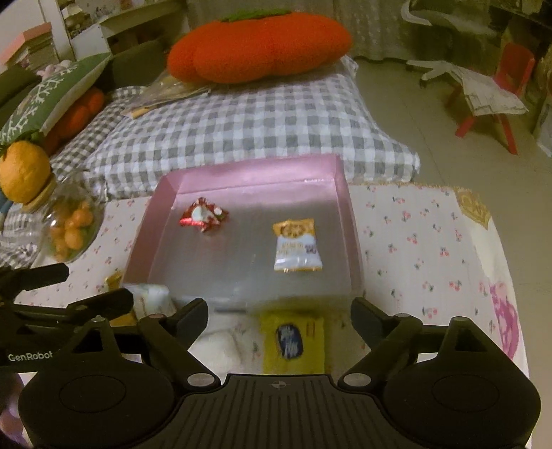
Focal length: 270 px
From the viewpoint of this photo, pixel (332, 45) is 40.3 centimeters away.
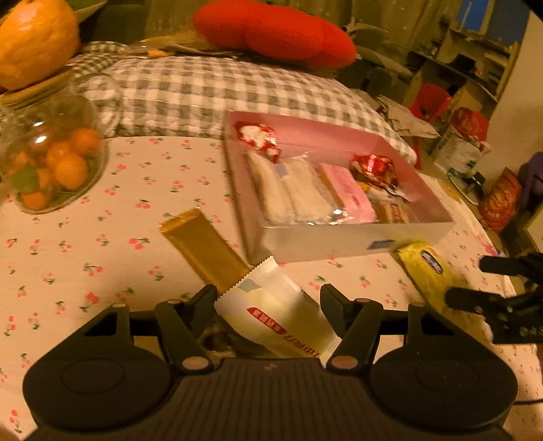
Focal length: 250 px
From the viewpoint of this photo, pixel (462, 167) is 131.9 centimeters away.
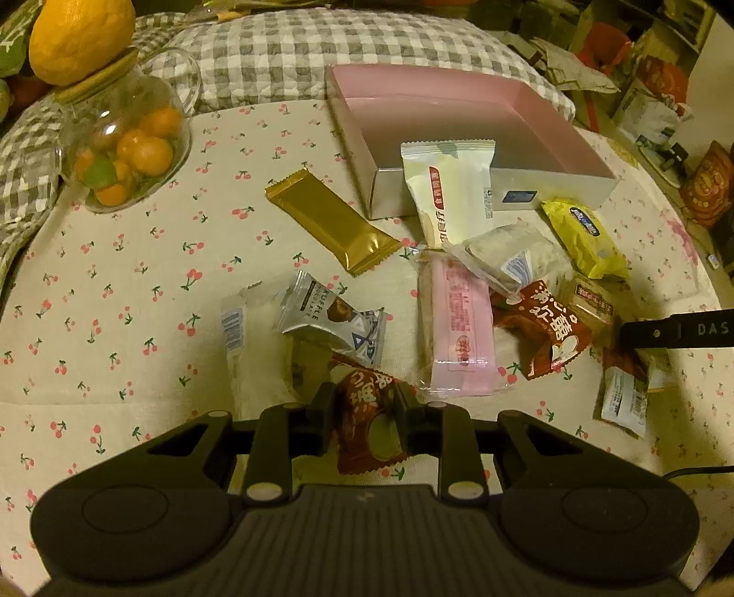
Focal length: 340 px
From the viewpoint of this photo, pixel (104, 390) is 17.3 centimeters away.
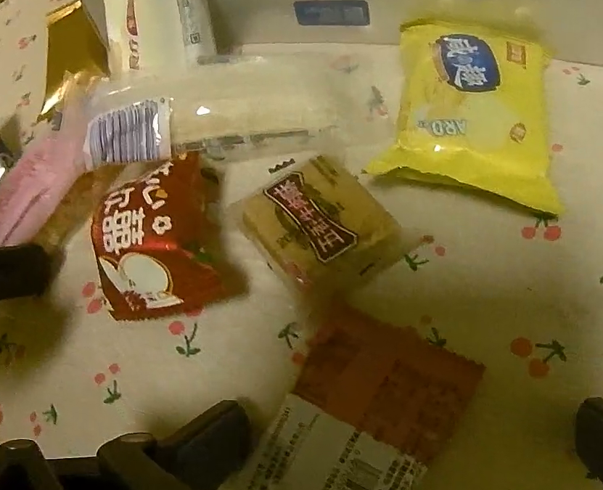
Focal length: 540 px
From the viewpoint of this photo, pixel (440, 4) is 20.4 centimeters away.
